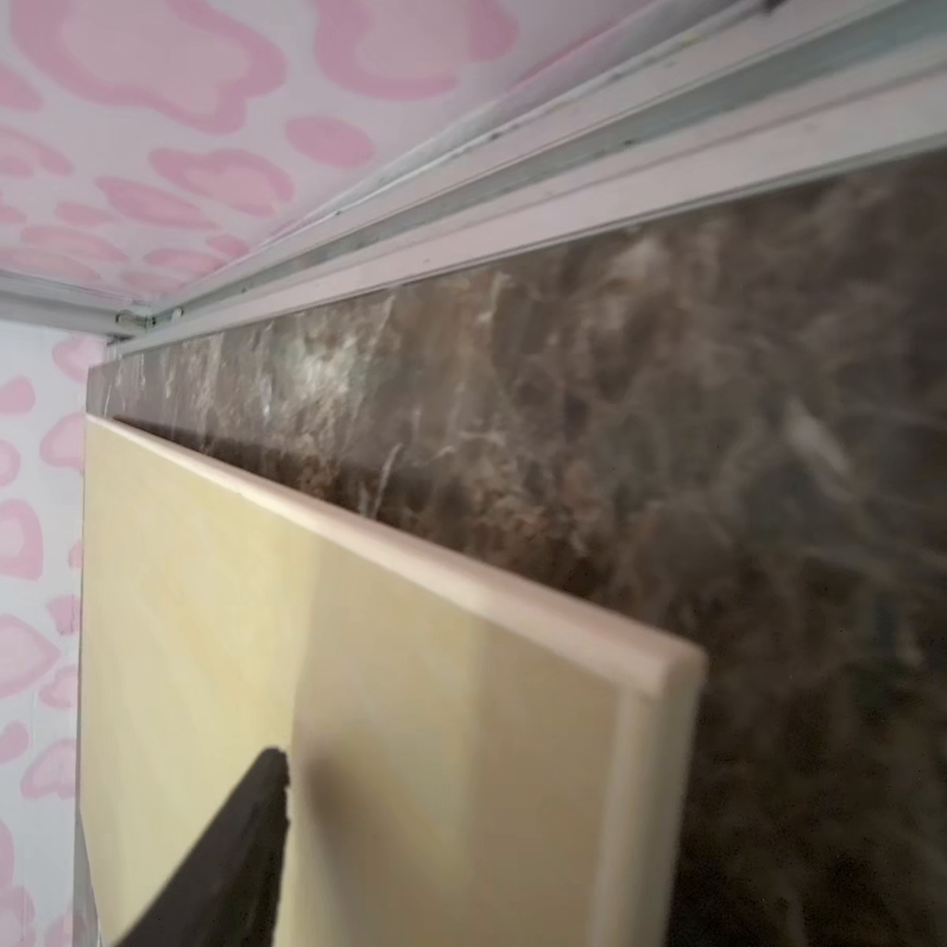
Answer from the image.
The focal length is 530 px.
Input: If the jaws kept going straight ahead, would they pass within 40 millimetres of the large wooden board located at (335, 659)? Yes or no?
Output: yes
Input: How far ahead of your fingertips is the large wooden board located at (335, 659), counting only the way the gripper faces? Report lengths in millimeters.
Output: 7 millimetres
